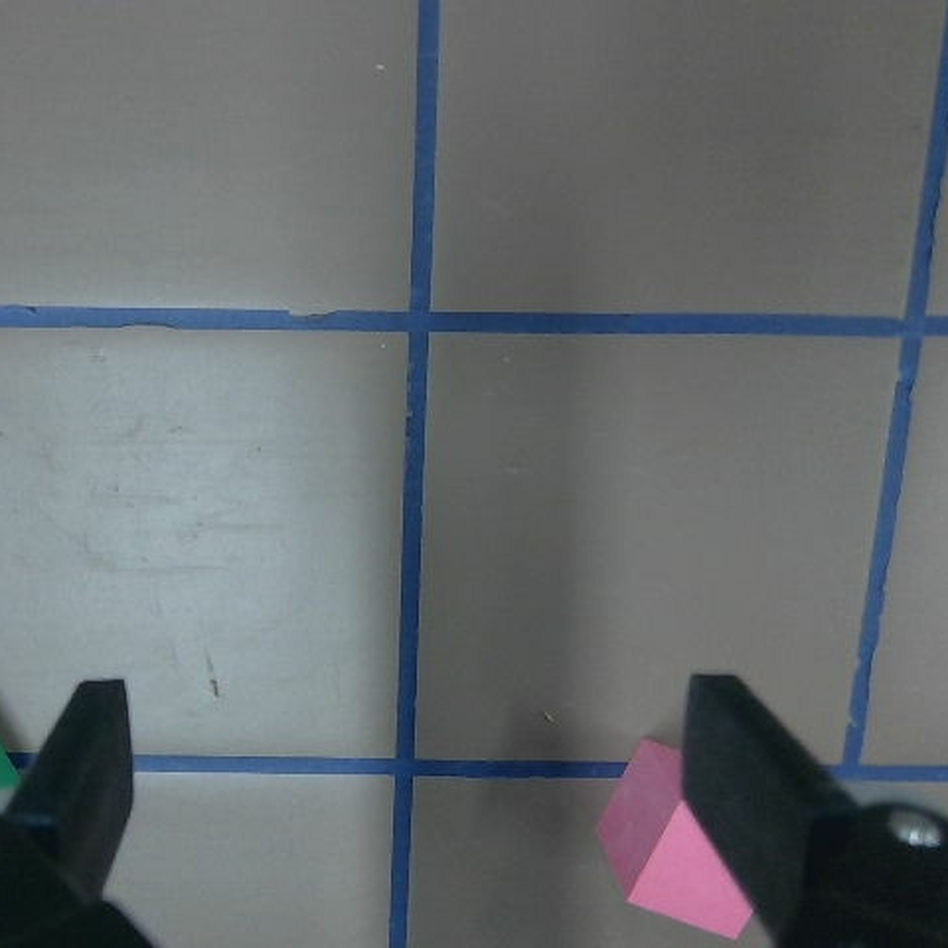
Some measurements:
Q: Which side edge, right or left, could the pink cube located at (668, 868) reach with the shorter sideways trip?
A) left
B) right
A: B) right
Q: In normalised coordinates running from -1 at the right edge to +1 at the left edge, is the pink cube located at (668, 868)'s horizontal coordinate negative or positive?
A) positive
B) negative
A: B) negative
